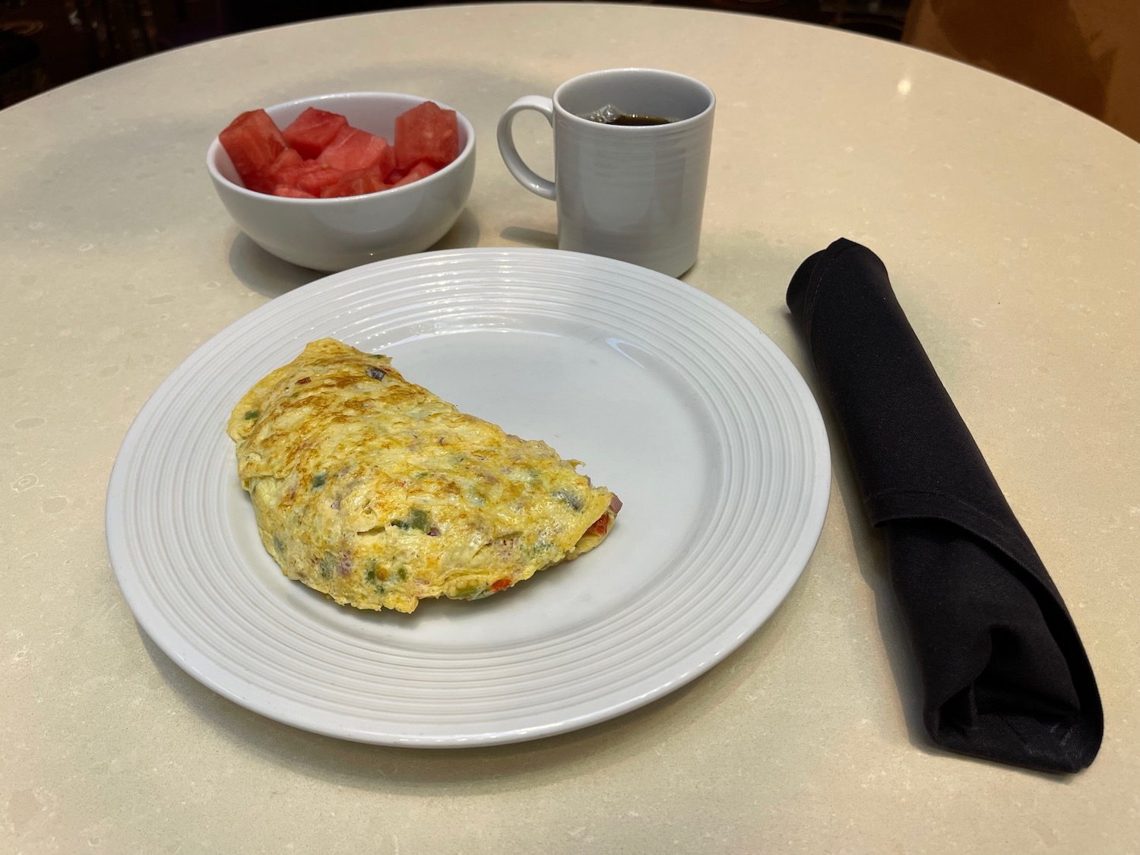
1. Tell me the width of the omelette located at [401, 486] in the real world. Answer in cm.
around 8 cm
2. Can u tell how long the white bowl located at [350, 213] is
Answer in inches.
around 5 in
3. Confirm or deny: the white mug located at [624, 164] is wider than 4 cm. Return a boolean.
true
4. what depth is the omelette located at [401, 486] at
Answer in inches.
around 18 in
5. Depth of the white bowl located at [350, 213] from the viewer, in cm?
around 57 cm
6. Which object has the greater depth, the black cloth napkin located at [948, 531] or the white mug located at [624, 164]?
the white mug
